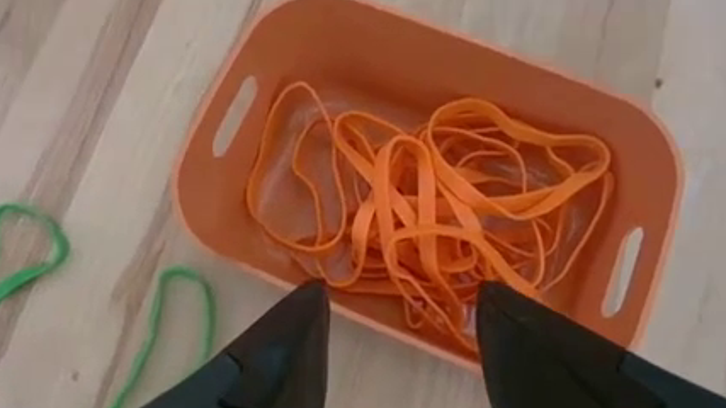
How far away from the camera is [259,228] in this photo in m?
0.226

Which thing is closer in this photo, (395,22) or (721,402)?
(721,402)

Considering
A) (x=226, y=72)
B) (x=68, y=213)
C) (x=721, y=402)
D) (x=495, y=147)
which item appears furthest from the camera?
(x=68, y=213)

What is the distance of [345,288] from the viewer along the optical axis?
0.211 metres

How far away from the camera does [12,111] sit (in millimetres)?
248

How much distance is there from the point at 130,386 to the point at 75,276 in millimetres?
52

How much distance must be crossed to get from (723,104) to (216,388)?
10.49 inches

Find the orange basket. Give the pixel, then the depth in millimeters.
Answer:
(434, 174), 201 millimeters

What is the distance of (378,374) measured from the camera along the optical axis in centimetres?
21.7

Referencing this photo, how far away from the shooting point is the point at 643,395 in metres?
0.065

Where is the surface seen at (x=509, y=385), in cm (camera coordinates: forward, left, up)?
(8.9, -2.4, -2.9)

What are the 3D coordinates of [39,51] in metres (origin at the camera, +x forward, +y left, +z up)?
(0.256, 0.153, 0.072)

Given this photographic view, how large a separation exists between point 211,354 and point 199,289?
0.088 feet

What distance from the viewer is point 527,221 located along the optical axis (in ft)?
0.660

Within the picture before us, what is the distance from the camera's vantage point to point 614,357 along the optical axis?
75mm

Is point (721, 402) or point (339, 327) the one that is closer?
point (721, 402)

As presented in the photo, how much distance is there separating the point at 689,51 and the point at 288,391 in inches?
10.42

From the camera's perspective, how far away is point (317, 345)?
8.8 centimetres
